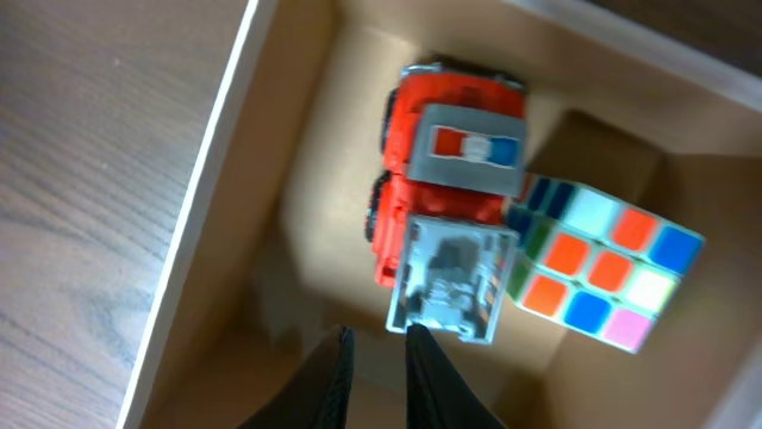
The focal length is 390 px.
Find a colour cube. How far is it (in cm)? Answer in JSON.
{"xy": [607, 257], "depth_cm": 15.3}
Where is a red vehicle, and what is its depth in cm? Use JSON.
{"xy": [464, 196], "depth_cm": 14.0}
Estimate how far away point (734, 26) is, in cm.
19.0
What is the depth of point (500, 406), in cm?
23.2
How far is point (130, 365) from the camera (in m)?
0.232
